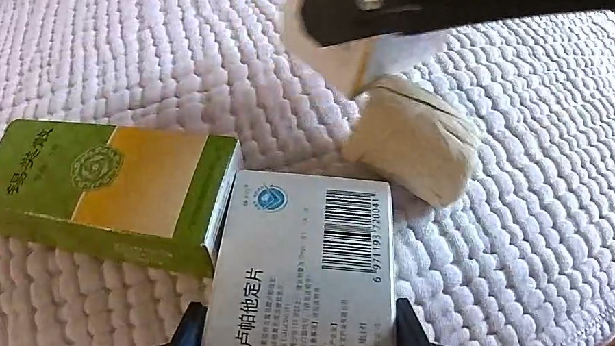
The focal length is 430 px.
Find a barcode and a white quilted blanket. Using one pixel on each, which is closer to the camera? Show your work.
Barcode: at (350, 210), depth ~ 13.8 cm
White quilted blanket: at (114, 37), depth ~ 22.2 cm
Compare the depths: 13.8 < 22.2
Closer: barcode
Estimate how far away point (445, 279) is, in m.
0.151
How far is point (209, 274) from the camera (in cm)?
14.0
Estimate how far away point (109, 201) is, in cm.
13.1
